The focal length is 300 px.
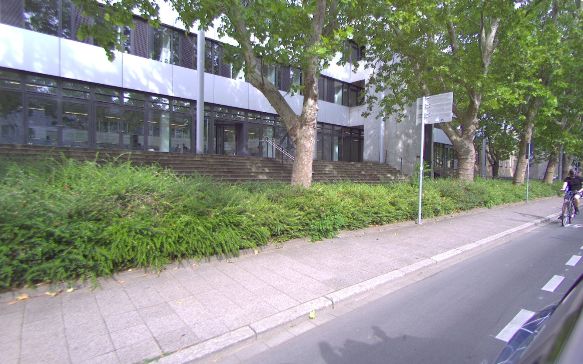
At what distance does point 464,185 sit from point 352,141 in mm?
16697

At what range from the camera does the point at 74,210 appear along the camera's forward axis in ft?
11.7

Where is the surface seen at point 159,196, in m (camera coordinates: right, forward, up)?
(-1.89, 4.43, -0.25)

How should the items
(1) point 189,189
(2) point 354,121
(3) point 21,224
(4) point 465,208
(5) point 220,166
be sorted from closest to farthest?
(3) point 21,224 < (1) point 189,189 < (4) point 465,208 < (5) point 220,166 < (2) point 354,121

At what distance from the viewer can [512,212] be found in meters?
11.5

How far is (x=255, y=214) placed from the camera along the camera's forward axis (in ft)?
17.1

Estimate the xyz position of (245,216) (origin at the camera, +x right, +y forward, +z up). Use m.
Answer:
(-0.70, 5.09, -0.62)

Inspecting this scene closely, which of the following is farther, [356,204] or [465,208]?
[465,208]

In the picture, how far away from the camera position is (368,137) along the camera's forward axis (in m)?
25.2

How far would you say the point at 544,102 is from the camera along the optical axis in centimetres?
1580

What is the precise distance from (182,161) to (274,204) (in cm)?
804

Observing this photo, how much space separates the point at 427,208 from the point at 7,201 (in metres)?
9.60

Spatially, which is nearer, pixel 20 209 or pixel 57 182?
pixel 20 209

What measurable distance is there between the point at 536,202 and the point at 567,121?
13.7 m

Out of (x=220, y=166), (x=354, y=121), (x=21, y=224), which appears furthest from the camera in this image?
(x=354, y=121)

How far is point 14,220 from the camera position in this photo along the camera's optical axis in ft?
10.3

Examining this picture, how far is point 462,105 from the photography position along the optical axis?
1533cm

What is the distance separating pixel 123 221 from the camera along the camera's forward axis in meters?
3.89

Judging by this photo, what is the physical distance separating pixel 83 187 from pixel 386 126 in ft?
75.4

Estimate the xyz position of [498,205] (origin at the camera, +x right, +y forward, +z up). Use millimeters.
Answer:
(9269, 13244, -1139)

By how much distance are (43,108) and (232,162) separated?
1665 cm

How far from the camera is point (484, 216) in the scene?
1021cm

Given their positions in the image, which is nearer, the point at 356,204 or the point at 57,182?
the point at 57,182
